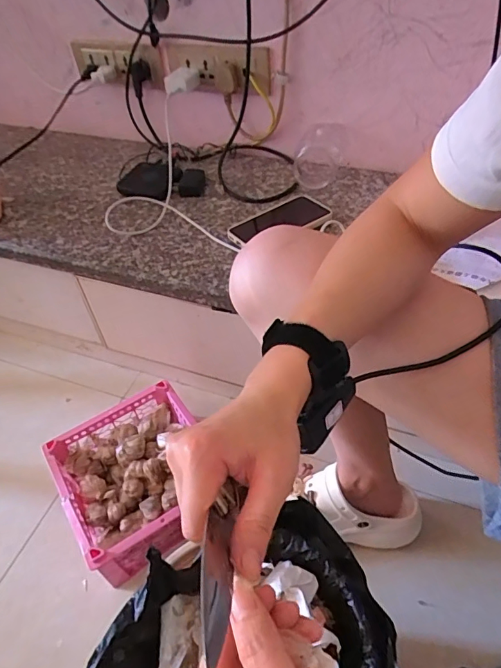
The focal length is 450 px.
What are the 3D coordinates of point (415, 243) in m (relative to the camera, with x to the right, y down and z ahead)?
(0.127, -0.069, 0.346)

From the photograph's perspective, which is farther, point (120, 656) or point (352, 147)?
point (352, 147)

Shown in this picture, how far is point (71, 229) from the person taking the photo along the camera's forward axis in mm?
763

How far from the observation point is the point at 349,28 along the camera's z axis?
715 millimetres

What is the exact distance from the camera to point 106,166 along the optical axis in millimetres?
920

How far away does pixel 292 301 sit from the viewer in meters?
0.396

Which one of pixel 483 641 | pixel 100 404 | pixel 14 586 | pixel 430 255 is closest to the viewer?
pixel 430 255

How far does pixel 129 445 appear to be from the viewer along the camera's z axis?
688 millimetres

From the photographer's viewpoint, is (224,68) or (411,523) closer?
(411,523)

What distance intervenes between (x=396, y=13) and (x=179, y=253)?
0.491 meters

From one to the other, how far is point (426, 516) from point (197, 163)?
75.8 centimetres

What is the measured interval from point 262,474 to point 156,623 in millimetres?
291

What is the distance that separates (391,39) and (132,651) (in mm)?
872

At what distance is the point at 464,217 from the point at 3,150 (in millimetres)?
1089

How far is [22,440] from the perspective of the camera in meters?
0.860

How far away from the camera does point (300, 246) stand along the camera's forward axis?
1.331 feet

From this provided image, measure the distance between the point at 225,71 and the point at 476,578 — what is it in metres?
0.928

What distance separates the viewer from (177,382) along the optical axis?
913mm

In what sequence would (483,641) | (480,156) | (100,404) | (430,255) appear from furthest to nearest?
(100,404) > (483,641) > (430,255) > (480,156)

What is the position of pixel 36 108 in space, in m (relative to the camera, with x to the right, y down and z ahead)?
(-0.490, -0.516, 1.027)

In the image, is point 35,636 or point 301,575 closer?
point 301,575

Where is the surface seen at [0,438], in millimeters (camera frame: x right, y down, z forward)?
(-480, 200, 856)

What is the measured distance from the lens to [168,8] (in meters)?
0.799
